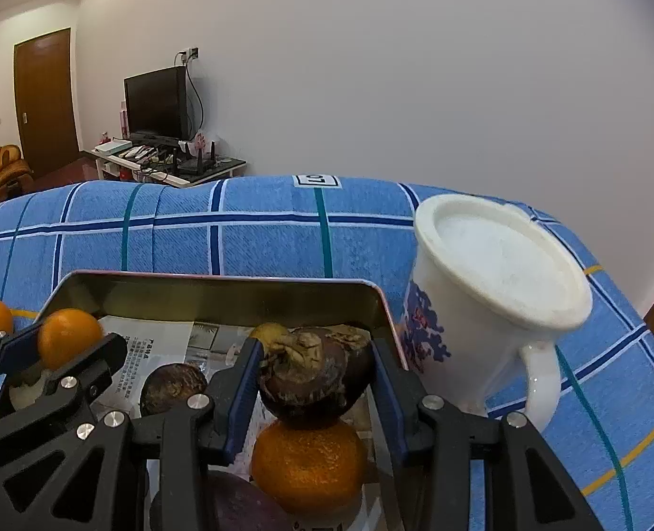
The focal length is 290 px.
Query: Estimate the distance that separates the spot at (209, 138) and the spot at (344, 347). Give it in cm.
Result: Approx. 168.9 cm
Query: If I'm looking through this camera, how far away is the spot at (557, 261) (cm)?
Result: Approx. 12.1 cm
Query: How far would I have to move to get from the spot at (557, 261) to the spot at (277, 107) in a straight line (cm)?
Result: Approx. 130.9 cm
Query: Along the camera's depth axis, how much farther is the spot at (241, 149) than the spot at (162, 362) (cm)?
Result: Approx. 123.7 cm
Query: Tell me which of the spot at (209, 138) and the spot at (277, 107) is more distant from the lens.
Result: The spot at (209, 138)
